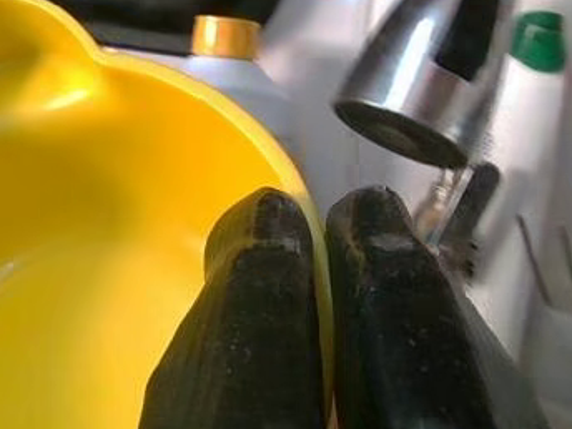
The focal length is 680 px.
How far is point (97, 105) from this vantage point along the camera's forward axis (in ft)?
0.47

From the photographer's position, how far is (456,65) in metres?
0.22

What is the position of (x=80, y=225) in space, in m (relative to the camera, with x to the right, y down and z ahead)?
(-0.049, 0.003, 0.158)

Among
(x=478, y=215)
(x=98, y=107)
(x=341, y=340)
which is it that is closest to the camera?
(x=341, y=340)

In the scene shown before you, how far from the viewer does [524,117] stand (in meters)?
0.38

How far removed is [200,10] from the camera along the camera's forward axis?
422 mm

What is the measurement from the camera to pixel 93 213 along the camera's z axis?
15.6cm

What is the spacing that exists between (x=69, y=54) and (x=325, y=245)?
80 mm

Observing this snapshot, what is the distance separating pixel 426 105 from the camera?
0.718ft

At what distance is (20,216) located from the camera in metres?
0.16

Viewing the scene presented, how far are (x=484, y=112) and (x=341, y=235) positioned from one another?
0.15 meters

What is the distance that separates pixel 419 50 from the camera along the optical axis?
224mm

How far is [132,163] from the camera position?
0.482ft

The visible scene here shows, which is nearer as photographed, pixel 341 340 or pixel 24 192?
pixel 341 340

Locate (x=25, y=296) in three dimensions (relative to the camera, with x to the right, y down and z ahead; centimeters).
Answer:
(-6.3, 2.0, 15.9)

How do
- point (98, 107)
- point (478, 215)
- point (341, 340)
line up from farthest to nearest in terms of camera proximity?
point (478, 215) > point (98, 107) > point (341, 340)

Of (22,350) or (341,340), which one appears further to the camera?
(22,350)

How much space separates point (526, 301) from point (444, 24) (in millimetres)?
223

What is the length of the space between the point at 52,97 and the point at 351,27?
33.1 centimetres

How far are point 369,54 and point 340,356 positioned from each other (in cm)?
17.9

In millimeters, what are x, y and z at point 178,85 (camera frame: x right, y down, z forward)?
(-20, -24, 122)

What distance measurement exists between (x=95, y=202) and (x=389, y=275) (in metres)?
0.10

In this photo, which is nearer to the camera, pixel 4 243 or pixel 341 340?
pixel 341 340
